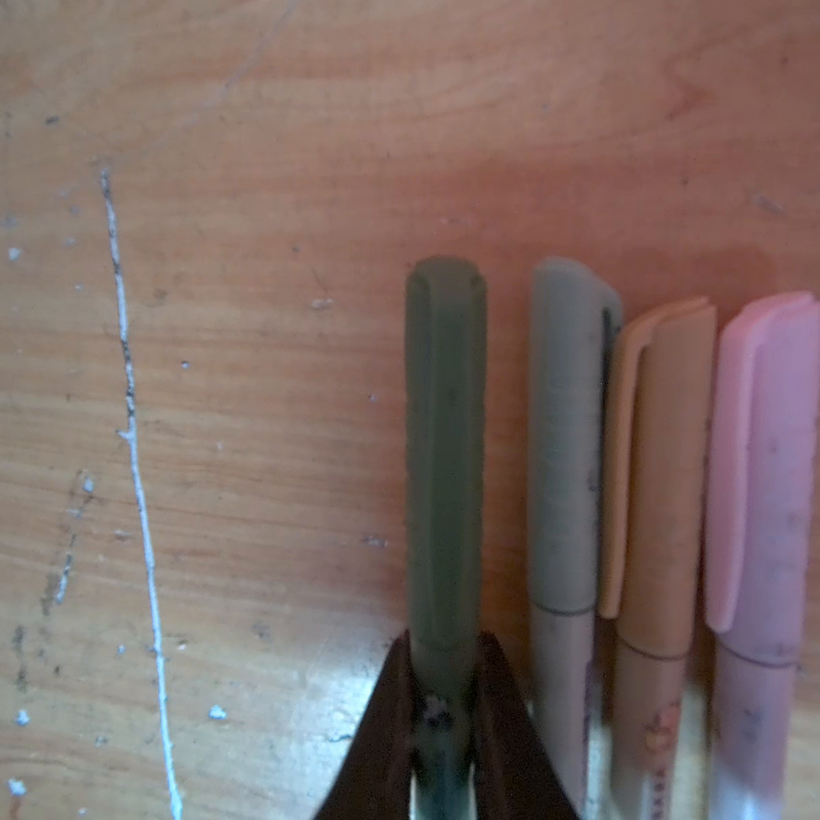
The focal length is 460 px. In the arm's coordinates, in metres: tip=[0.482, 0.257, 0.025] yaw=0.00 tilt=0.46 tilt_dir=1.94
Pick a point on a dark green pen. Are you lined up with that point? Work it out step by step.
Dark green pen: at (443, 709)
Where the gripper would land: (440, 658)
Offset right in the picture: about 0.004 m
Offset up in the picture: about 0.003 m
Picture right, in the arm's axes = (cos(yaw), sin(yaw)) = (cos(0.00), sin(0.00)) = (1.000, 0.000)
Picture up, in the arm's axes = (-sin(yaw), cos(yaw)) = (0.000, 1.000)
Move = offset right * picture right + offset up * picture up = 0.004 * (1.000, 0.000) + 0.003 * (0.000, 1.000) = (0.004, 0.003) m
New position = tip + move = (0.482, 0.257) + (0.004, 0.003) = (0.486, 0.260) m
Distance to move = sqrt(0.004^2 + 0.003^2) = 0.005 m
Lined up (within 0.02 m)? 0.005 < 0.02, so yes
